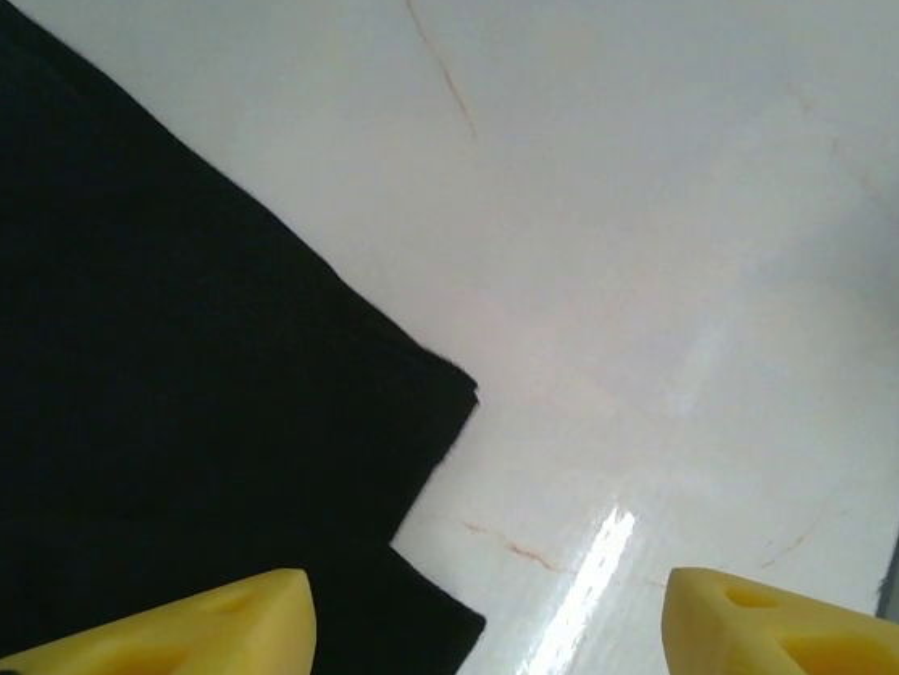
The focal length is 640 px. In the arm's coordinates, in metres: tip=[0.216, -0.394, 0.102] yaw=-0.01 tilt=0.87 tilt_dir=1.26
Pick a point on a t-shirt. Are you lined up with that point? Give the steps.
T-shirt: pixel (155, 399)
Where the gripper would land if lowered vertically: (388, 605)
Gap right in the picture: about -0.062 m
Gap up in the picture: about 0.049 m
Picture right, in the arm's axes = (cos(yaw), sin(yaw)) = (cos(-0.01), sin(-0.01)) = (1.000, -0.010)
Picture up, in the arm's axes = (-sin(yaw), cos(yaw)) = (0.010, 1.000)
Move = gap right * picture right + gap up * picture up = -0.062 * (1.000, -0.010) + 0.049 * (0.010, 1.000) = (-0.062, 0.050) m
Goal = tip + move = (0.216, -0.394) + (-0.062, 0.050) = (0.154, -0.344) m
Distance to move = sqrt((-0.062)^2 + 0.050^2) = 0.080 m
Lined up (within 0.02 m)? 0.080 >= 0.02, so no
